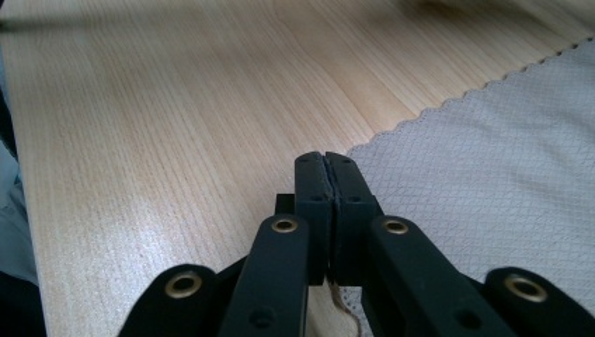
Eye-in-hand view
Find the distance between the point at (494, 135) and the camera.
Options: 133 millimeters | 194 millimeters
133 millimeters
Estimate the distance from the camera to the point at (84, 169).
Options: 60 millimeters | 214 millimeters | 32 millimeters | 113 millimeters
113 millimeters
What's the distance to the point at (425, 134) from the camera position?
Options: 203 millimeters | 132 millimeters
132 millimeters
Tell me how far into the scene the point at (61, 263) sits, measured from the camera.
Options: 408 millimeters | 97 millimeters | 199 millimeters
97 millimeters
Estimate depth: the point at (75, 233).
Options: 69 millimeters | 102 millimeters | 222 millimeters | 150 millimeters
102 millimeters
